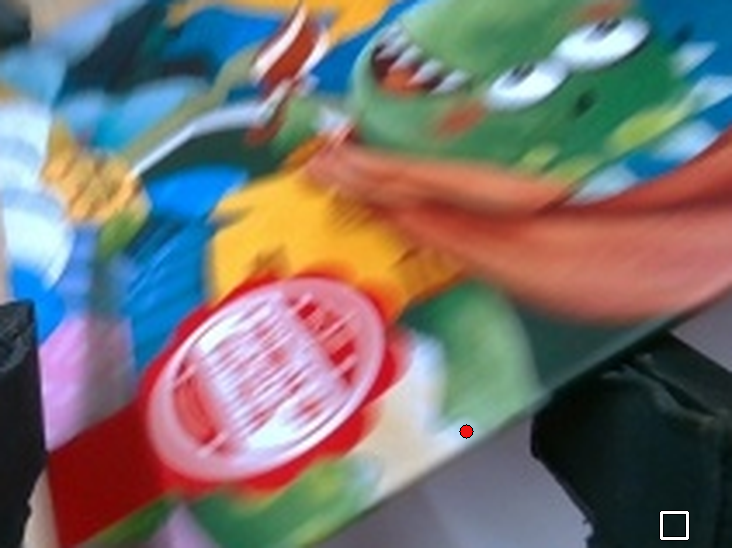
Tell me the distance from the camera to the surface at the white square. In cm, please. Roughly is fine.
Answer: ~8cm
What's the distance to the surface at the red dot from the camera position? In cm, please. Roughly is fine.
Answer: ~8cm
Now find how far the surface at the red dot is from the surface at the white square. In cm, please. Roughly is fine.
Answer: ~2cm
